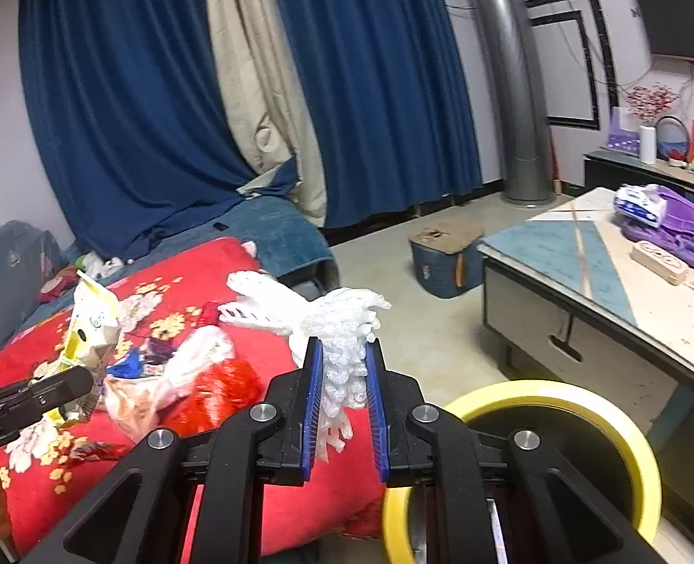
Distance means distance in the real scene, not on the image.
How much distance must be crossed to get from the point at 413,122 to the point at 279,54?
92.3 centimetres

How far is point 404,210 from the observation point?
7.110ft

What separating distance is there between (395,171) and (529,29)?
141.6 cm

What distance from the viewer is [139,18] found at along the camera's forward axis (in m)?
1.138

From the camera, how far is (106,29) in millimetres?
1063

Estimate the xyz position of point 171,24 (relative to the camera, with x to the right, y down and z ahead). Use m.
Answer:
(-0.961, -1.394, 1.214)

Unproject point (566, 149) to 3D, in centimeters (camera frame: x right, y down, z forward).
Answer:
(156.3, -91.6, 184.8)

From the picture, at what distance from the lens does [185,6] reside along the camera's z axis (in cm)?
117.6

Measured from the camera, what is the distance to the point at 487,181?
7.363 feet

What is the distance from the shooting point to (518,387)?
313 millimetres

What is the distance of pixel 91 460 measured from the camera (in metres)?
0.247

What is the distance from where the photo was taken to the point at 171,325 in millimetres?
482

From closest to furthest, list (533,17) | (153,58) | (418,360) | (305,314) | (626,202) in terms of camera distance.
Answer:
(305,314) < (626,202) < (418,360) < (153,58) < (533,17)

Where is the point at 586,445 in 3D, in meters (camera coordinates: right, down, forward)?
(0.269, 0.188, 0.269)

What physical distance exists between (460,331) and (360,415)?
0.998m

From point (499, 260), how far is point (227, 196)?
1.462m

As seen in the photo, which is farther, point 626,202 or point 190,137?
point 190,137

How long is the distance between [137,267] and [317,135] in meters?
1.248

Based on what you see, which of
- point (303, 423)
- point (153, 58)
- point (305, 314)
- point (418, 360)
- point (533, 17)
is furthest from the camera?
point (533, 17)

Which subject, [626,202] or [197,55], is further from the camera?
[197,55]

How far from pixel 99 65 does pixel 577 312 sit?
2308 mm

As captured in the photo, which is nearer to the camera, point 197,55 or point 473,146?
point 197,55

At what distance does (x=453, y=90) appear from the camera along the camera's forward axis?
5.994 feet
